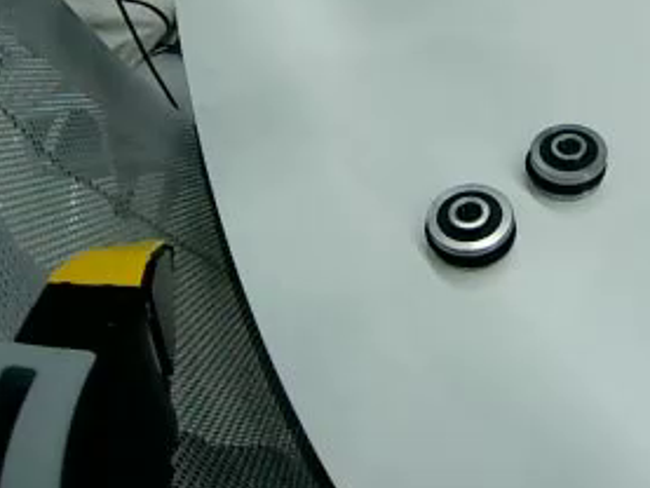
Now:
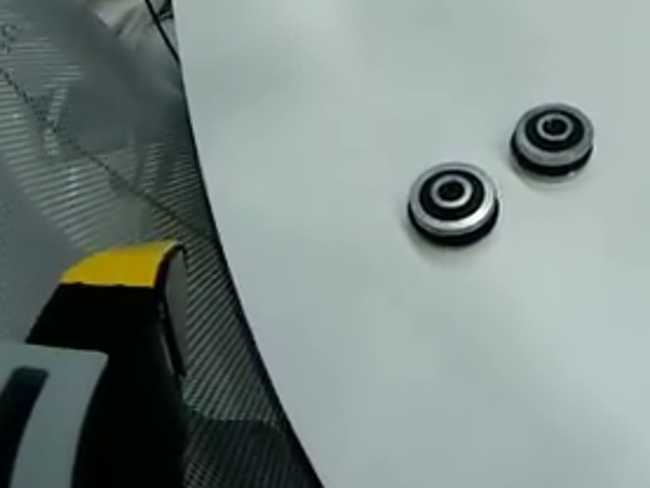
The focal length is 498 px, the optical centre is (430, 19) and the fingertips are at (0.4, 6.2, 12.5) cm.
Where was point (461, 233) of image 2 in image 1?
[479, 254]
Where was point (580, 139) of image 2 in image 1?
[595, 158]
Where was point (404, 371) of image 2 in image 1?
[422, 390]
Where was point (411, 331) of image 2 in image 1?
[429, 351]
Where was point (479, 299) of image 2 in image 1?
[495, 317]
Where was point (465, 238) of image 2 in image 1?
[483, 258]
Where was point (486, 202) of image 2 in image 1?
[504, 223]
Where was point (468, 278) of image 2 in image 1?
[485, 297]
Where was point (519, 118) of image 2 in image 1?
[533, 138]
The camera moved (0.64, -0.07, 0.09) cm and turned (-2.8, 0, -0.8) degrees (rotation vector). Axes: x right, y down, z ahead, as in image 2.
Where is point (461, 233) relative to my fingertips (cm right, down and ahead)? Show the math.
Same point in image 1: (479, 254)
Lens distortion: too large to triangulate
Estimated depth ≈ 21.2 cm
Right of the camera ≈ 1.4 cm
Down from the camera ≈ 9.8 cm
Offset = (right, down, depth) - fingertips = (1.4, 9.8, 21.2) - (0.4, 6.2, 12.5) = (1.0, 3.6, 8.7) cm
Between the fingers? no
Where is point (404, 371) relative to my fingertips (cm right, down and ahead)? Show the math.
Same point in image 1: (422, 390)
Lens distortion: too large to triangulate
Estimated depth ≈ 17.0 cm
Right of the camera ≈ -1.1 cm
Down from the camera ≈ 14.8 cm
Offset = (right, down, depth) - fingertips = (-1.1, 14.8, 17.0) - (0.4, 6.2, 12.5) = (-1.5, 8.6, 4.5) cm
Between the fingers? no
